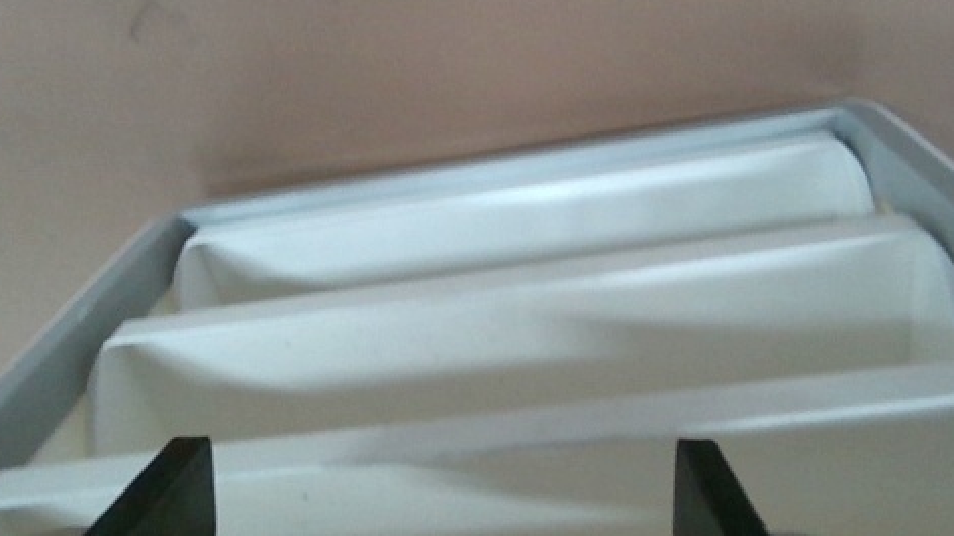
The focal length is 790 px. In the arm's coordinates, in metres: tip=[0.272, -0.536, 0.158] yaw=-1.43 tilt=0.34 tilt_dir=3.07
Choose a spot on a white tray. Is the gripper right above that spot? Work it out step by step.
White tray: at (791, 181)
Where the gripper would land: (448, 459)
Error right in the picture ≈ 0.108 m
Error up in the picture ≈ 0.011 m
Picture right, in the arm's axes = (cos(yaw), sin(yaw)) = (cos(-1.43), sin(-1.43)) = (0.140, -0.990)
Picture up, in the arm's axes = (-sin(yaw), cos(yaw)) = (0.990, 0.140)
Move = error right × picture right + error up × picture up = 0.108 × (0.140, -0.990) + 0.011 × (0.990, 0.140) = (0.026, -0.105) m
Goal = tip + move = (0.272, -0.536) + (0.026, -0.105) = (0.298, -0.641) m
Distance to move = √(0.026² + (-0.105)²) = 0.108 m
Lined up (within 0.02 m)? 0.108 ≥ 0.02, so no
